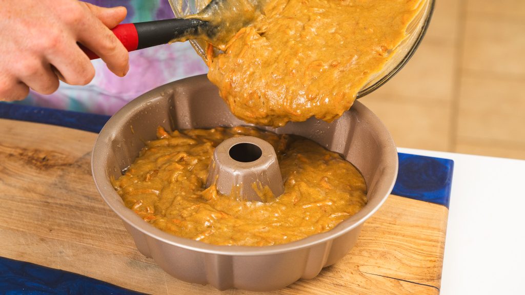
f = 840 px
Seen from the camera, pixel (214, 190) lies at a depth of 72 centimeters.
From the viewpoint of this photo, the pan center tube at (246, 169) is 71 centimeters away.
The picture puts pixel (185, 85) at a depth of 81 centimeters.
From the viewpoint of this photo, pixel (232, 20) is 76 centimeters away.
